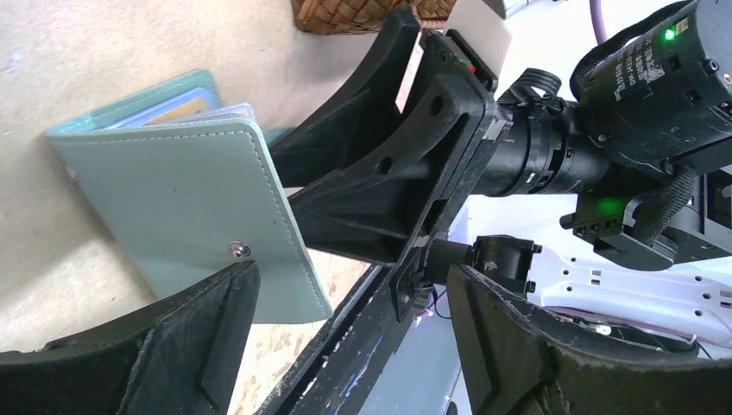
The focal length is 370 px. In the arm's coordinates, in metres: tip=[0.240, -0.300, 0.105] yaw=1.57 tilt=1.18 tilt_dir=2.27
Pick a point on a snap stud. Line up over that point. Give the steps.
Snap stud: at (239, 251)
Going straight down, the gripper lands at: (191, 237)
Error right in the image ≈ -0.023 m (as if seen from straight overhead; perspective puts the point's pixel right of the landing spot)
Error up in the image ≈ 0.009 m (as if seen from straight overhead; perspective puts the point's pixel below the landing spot)
Image right, in the arm's axes = (cos(yaw), sin(yaw)) = (cos(1.57), sin(1.57)) = (0.001, 1.000)
Image up, in the arm's axes = (-sin(yaw), cos(yaw)) = (-1.000, 0.001)
Move = error right × image right + error up × image up = -0.023 × (0.001, 1.000) + 0.009 × (-1.000, 0.001) = (-0.009, -0.023) m
Target = tip + move = (0.240, -0.300) + (-0.009, -0.023) = (0.231, -0.323) m
Length of the move = √((-0.009)² + (-0.023)²) = 0.025 m
Lined up already (within 0.02 m)? 0.025 ≥ 0.02, so no
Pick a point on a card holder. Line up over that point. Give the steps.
Card holder: at (190, 199)
Going straight down, the gripper lands at: (191, 237)
Error right in the image ≈ -0.038 m
Error up in the image ≈ 0.031 m
Image right, in the arm's axes = (cos(yaw), sin(yaw)) = (cos(1.57), sin(1.57)) = (0.001, 1.000)
Image up, in the arm's axes = (-sin(yaw), cos(yaw)) = (-1.000, 0.001)
Move = error right × image right + error up × image up = -0.038 × (0.001, 1.000) + 0.031 × (-1.000, 0.001) = (-0.031, -0.038) m
Target = tip + move = (0.240, -0.300) + (-0.031, -0.038) = (0.209, -0.338) m
Length of the move = √((-0.031)² + (-0.038)²) = 0.049 m
Lined up already (within 0.02 m)? 0.049 ≥ 0.02, so no
